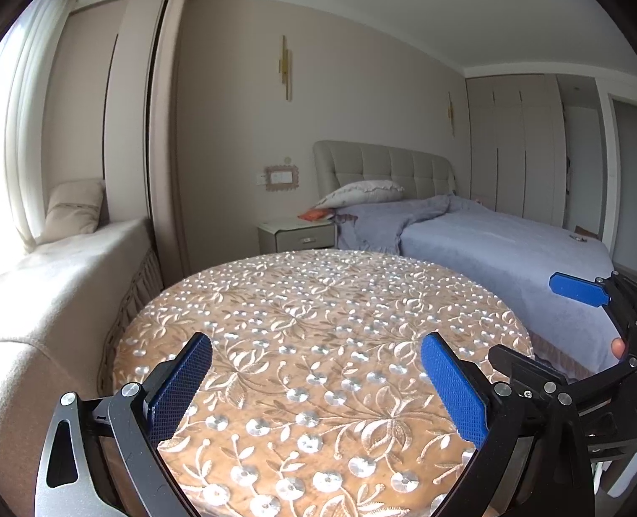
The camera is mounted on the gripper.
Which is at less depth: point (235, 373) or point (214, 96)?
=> point (235, 373)
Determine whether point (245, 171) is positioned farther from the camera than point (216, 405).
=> yes
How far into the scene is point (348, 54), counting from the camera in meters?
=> 1.83 m
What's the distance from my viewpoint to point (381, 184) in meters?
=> 1.78 m
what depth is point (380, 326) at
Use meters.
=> 0.40 m
